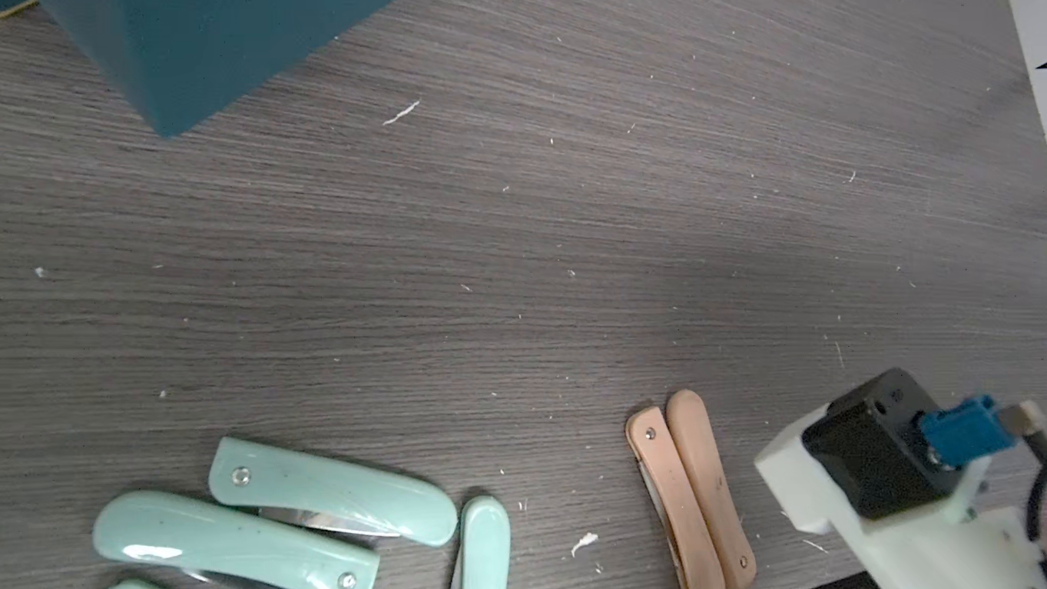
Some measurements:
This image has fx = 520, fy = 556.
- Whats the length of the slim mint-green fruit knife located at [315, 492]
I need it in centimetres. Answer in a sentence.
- In real life, the slim mint-green fruit knife located at [315, 492] is about 9.7 centimetres long.
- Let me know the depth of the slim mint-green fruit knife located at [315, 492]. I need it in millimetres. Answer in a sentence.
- The depth of the slim mint-green fruit knife located at [315, 492] is 200 millimetres.
